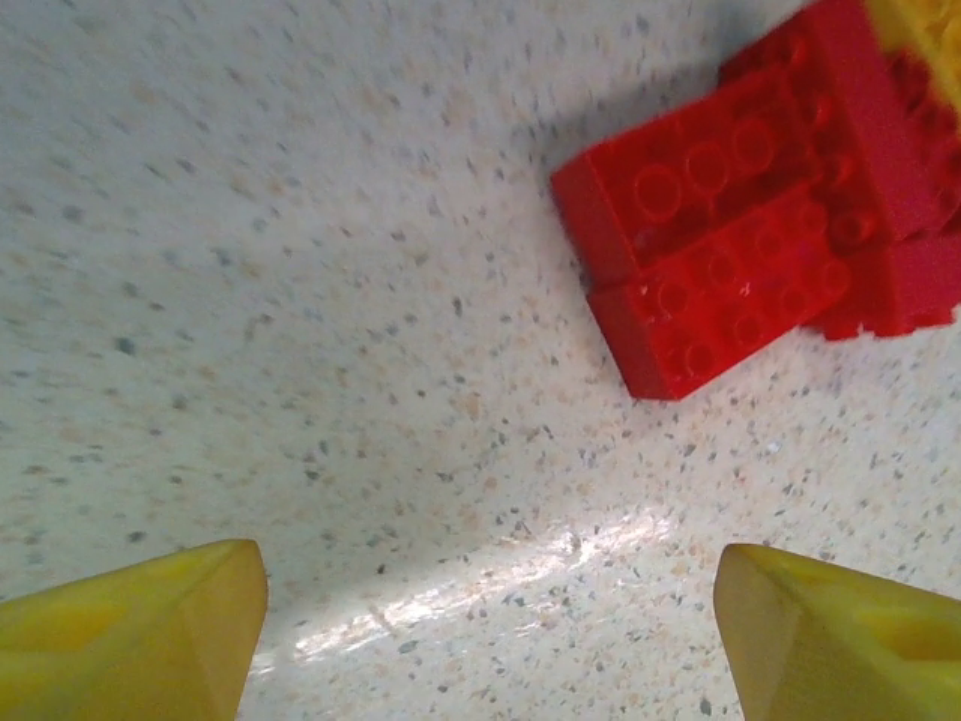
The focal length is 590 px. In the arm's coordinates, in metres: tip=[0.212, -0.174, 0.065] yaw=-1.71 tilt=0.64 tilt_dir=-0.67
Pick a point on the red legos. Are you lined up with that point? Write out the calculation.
Red legos: pixel (721, 248)
Spot straight below the gripper: (416, 517)
Error right in the image: about 0.070 m
Error up in the image: about 0.065 m
Image right, in the arm's axes = (cos(yaw), sin(yaw)) = (cos(-1.71), sin(-1.71)) = (-0.139, -0.990)
Image up, in the arm's axes = (-sin(yaw), cos(yaw)) = (0.990, -0.139)
Move = error right * image right + error up * image up = 0.070 * (-0.139, -0.990) + 0.065 * (0.990, -0.139) = (0.055, -0.078) m
Target = tip + move = (0.212, -0.174) + (0.055, -0.078) = (0.267, -0.252) m
Length of the move = sqrt(0.055^2 + (-0.078)^2) = 0.095 m
Lined up (within 0.02 m)? 0.095 >= 0.02, so no
